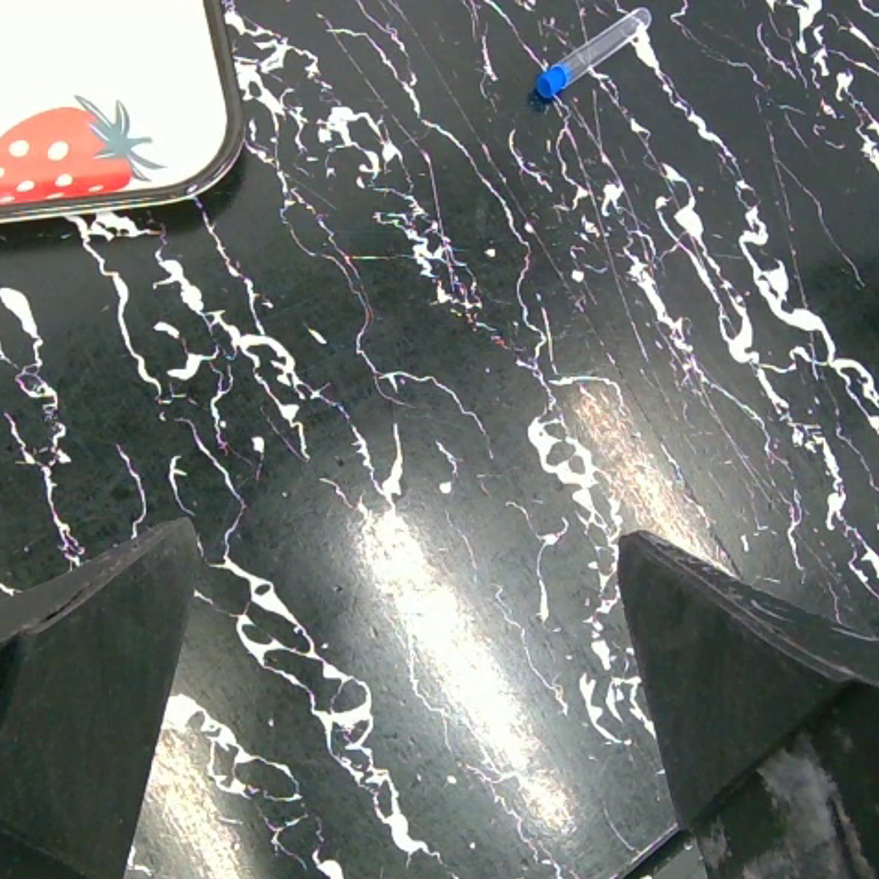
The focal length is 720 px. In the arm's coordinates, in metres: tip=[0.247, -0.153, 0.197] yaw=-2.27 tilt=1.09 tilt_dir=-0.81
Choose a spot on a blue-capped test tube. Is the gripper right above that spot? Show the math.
Blue-capped test tube: at (584, 60)
Going straight down, the gripper lands at: (327, 575)
Offset right in the image ≈ 0.132 m
Offset up in the image ≈ 0.292 m
Image right, in the arm's axes = (cos(yaw), sin(yaw)) = (cos(-2.27), sin(-2.27)) = (-0.644, -0.765)
Image up, in the arm's axes = (-sin(yaw), cos(yaw)) = (0.765, -0.644)
Move = offset right · image right + offset up · image up = 0.132 · (-0.644, -0.765) + 0.292 · (0.765, -0.644) = (0.138, -0.289) m
Goal = tip + move = (0.247, -0.153) + (0.138, -0.289) = (0.385, -0.442) m
Length of the move = √(0.138² + (-0.289)²) = 0.320 m
Lined up (within 0.02 m)? 0.320 ≥ 0.02, so no
